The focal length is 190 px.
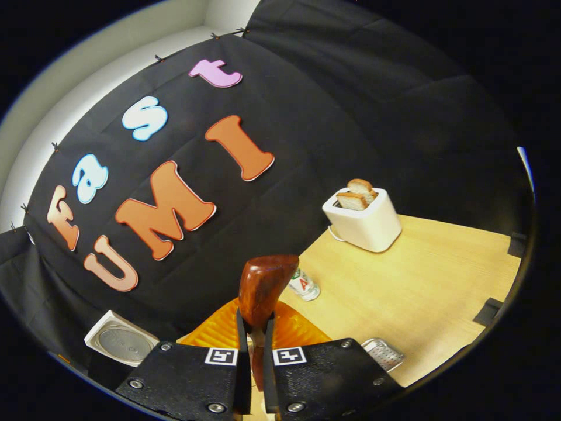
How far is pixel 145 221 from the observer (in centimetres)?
60.7

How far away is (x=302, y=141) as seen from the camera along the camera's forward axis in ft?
2.526

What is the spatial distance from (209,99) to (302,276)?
0.834m

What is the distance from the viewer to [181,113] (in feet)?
1.954

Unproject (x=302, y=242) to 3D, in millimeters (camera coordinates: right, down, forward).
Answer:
(105, 163, 836)

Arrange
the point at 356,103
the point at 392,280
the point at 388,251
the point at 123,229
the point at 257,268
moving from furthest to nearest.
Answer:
the point at 356,103, the point at 123,229, the point at 388,251, the point at 392,280, the point at 257,268

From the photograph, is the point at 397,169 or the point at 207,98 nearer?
the point at 207,98

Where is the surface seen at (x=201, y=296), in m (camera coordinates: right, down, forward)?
(-0.357, 0.457, 0.728)

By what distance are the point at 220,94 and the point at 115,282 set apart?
3.748 feet

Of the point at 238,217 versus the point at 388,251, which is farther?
the point at 238,217

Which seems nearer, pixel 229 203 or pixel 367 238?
pixel 367 238

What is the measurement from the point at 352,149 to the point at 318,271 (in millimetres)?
665

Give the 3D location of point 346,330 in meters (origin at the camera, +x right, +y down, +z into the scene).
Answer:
(0.164, 0.303, 0.320)

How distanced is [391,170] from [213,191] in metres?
0.837

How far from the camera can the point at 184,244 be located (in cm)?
67.5

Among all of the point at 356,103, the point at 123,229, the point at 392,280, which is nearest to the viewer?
the point at 392,280

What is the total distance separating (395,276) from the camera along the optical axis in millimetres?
361

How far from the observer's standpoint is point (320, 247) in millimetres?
691

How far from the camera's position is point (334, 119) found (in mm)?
795

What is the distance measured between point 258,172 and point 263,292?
0.691 metres

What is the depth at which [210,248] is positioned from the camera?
2.336ft

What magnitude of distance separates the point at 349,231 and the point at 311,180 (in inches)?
14.08

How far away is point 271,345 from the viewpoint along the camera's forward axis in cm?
6.5
